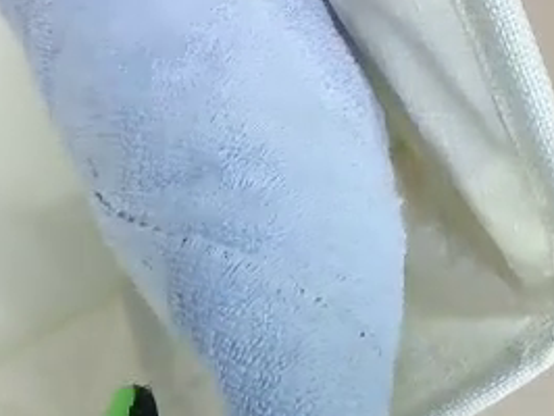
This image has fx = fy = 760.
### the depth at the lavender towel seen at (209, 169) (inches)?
Around 6.5in.

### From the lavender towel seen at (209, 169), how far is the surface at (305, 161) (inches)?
Around 0.9in.

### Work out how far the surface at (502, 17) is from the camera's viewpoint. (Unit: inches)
Around 6.0in.

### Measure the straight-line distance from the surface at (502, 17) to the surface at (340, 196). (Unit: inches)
Around 2.1in.

